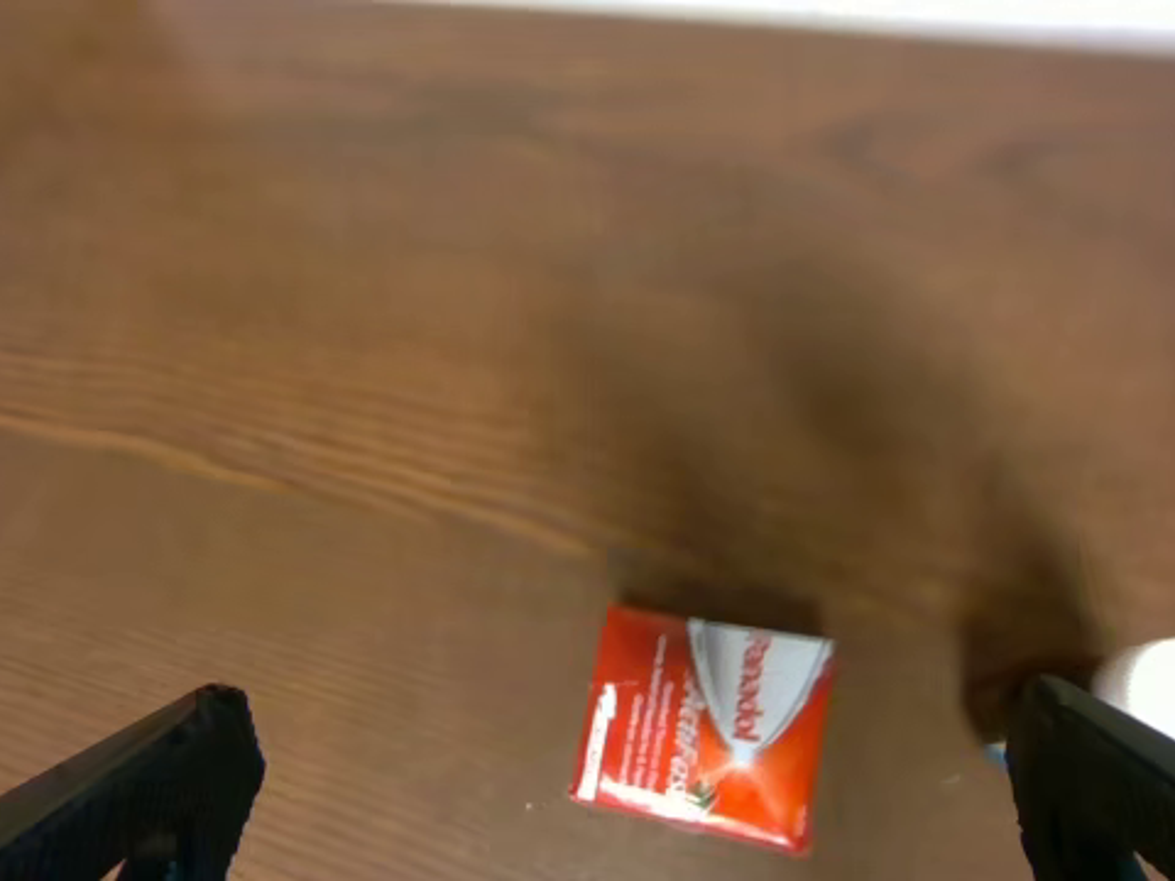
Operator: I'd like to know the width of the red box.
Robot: 0.081 meters
